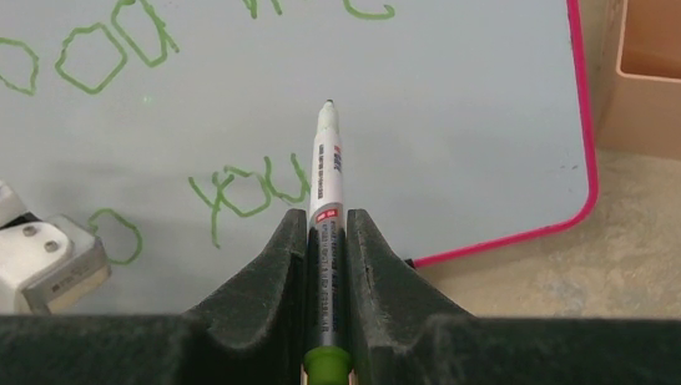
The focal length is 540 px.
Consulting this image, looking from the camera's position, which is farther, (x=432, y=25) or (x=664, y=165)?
(x=664, y=165)

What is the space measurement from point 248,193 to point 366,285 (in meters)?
0.24

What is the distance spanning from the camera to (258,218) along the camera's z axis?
0.33 metres

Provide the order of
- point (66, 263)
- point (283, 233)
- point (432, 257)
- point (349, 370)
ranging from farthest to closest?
point (432, 257) > point (66, 263) > point (283, 233) > point (349, 370)

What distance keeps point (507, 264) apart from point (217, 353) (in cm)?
34.8

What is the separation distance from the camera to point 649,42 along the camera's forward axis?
0.36 metres

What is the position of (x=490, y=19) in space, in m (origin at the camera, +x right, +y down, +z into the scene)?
(0.079, -0.091, 0.280)

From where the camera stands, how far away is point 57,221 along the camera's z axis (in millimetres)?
268

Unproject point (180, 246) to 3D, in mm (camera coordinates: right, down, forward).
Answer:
(-101, 34, 341)

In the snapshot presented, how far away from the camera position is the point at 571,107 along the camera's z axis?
30.4 centimetres

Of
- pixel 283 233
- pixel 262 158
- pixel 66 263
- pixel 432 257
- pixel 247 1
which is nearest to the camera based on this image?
pixel 283 233

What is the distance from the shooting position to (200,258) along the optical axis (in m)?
0.35

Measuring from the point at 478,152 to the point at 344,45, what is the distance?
10.0 cm

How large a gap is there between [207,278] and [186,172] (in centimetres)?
7.6

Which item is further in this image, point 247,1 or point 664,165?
point 664,165

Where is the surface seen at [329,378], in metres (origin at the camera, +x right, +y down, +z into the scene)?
(-0.002, 0.033, 0.099)

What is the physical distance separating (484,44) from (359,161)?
0.311ft

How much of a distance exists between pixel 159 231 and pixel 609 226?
0.29m

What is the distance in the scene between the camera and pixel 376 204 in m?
0.33

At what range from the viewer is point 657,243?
1.149 feet

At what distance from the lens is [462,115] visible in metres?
0.30

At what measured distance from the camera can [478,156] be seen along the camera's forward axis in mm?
317

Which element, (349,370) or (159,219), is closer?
(349,370)
